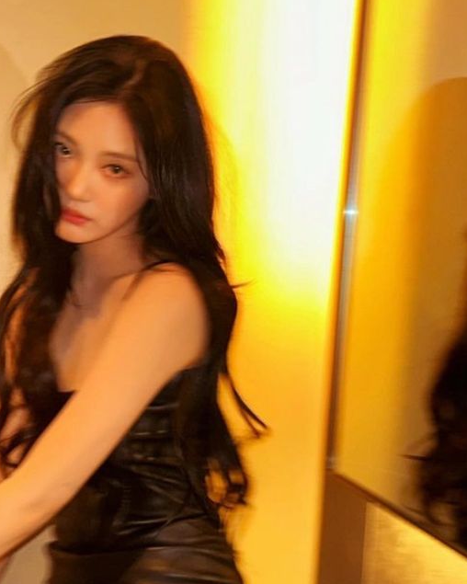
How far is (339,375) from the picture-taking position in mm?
2374

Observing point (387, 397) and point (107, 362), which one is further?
point (387, 397)

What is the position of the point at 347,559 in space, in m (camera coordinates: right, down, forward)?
(0.23, 0.55, 2.27)

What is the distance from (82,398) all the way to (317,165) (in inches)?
45.3

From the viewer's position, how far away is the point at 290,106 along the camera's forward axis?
233 centimetres

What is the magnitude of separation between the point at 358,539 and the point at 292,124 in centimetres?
88

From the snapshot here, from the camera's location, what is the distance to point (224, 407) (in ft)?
7.68

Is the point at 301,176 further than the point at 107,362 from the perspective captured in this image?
Yes

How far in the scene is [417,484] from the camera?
200 centimetres

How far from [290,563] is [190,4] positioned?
4.01 feet

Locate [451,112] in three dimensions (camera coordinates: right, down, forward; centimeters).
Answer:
(42, -35, 211)

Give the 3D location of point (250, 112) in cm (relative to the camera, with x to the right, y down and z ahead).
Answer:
(4, -38, 231)

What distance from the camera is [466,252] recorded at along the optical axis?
1.91 meters

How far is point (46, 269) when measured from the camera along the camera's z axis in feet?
5.58

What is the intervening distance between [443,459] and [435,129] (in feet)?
2.20

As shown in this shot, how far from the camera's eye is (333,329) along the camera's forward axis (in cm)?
239

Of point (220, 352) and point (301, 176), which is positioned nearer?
point (220, 352)

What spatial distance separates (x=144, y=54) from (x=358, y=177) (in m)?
0.90

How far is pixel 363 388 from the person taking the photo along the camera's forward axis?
2319mm

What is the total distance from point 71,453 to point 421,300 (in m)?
0.99

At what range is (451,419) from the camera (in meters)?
1.87
